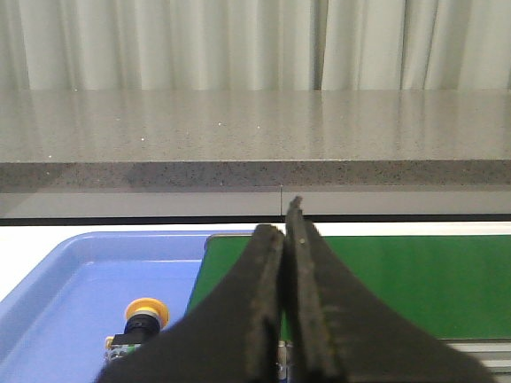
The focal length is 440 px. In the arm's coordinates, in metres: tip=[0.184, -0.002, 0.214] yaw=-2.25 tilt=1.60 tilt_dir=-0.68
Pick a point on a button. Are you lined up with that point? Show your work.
Button: at (143, 321)
Spot straight below the gripper: below the picture
Error right in the picture ~ -0.111 m
Error up in the picture ~ 0.210 m
Picture right, in the arm's axes = (cos(yaw), sin(yaw)) = (cos(-2.25), sin(-2.25)) = (-0.628, -0.778)
Picture up, in the arm's axes = (-sin(yaw), cos(yaw)) = (0.778, -0.628)
Move = error right * picture right + error up * picture up = -0.111 * (-0.628, -0.778) + 0.210 * (0.778, -0.628) = (0.233, -0.046) m
Goal = tip + move = (0.184, -0.002) + (0.233, -0.046) = (0.417, -0.048) m
Length of the move = sqrt(0.233**2 + (-0.046)**2) = 0.237 m
Lined up (within 0.02 m)? 0.237 >= 0.02, so no
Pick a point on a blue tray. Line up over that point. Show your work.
Blue tray: at (53, 294)
Spot straight below the gripper: below the picture
Error right in the picture ~ -0.222 m
Error up in the picture ~ 0.281 m
Picture right, in the arm's axes = (cos(yaw), sin(yaw)) = (cos(-2.25), sin(-2.25)) = (-0.628, -0.778)
Picture up, in the arm's axes = (-sin(yaw), cos(yaw)) = (0.778, -0.628)
Move = error right * picture right + error up * picture up = -0.222 * (-0.628, -0.778) + 0.281 * (0.778, -0.628) = (0.358, -0.004) m
Goal = tip + move = (0.184, -0.002) + (0.358, -0.004) = (0.542, -0.006) m
Length of the move = sqrt(0.358**2 + (-0.004)**2) = 0.358 m
Lined up to begin with (within 0.02 m)? 0.358 >= 0.02, so no
